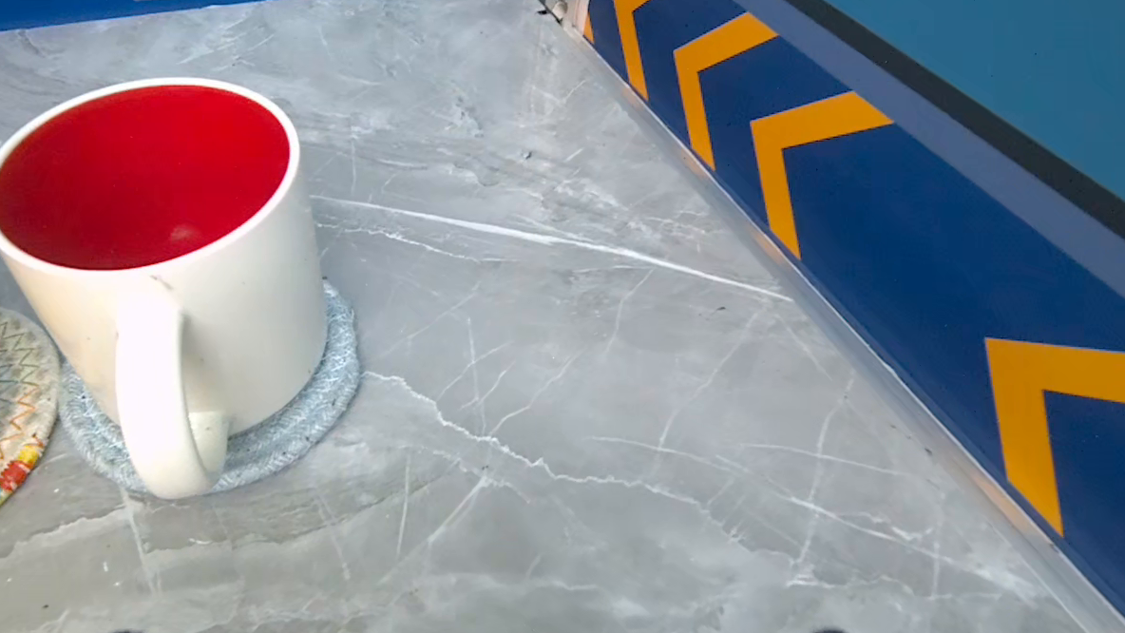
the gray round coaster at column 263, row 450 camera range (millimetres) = 217
